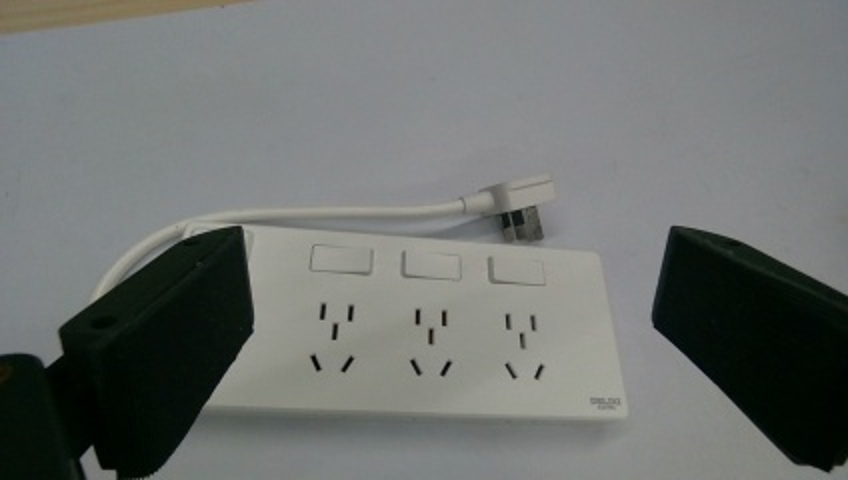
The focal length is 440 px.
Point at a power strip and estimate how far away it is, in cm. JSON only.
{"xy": [417, 327], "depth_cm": 20.2}
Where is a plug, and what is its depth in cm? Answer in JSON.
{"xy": [507, 201], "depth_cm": 23.4}
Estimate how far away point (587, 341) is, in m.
0.211
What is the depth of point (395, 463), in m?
0.197
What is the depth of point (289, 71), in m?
0.295
